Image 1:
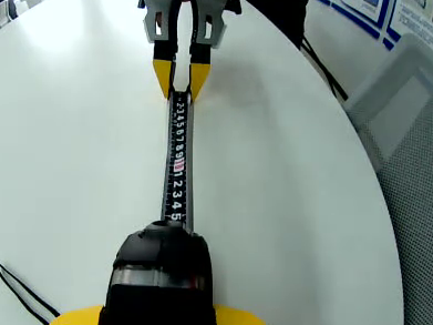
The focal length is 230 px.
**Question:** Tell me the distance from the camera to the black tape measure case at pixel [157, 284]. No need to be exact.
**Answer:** ~73 mm

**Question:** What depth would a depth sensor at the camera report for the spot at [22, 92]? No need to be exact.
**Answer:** ~274 mm

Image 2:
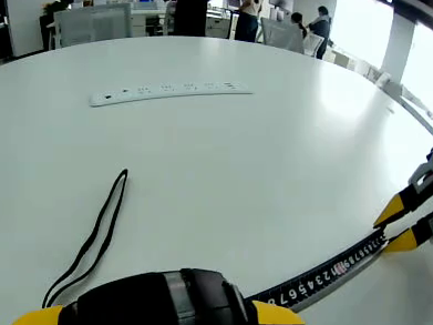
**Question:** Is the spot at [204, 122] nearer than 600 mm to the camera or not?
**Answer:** Yes

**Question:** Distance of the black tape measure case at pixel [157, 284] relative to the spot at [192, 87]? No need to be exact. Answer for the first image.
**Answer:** ~217 mm

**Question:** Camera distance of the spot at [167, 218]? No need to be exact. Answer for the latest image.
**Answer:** ~187 mm

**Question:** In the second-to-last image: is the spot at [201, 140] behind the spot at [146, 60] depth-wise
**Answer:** No

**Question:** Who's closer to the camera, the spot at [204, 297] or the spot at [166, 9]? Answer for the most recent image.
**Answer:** The spot at [204, 297]

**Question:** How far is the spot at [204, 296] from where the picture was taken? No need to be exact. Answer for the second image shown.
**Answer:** ~69 mm

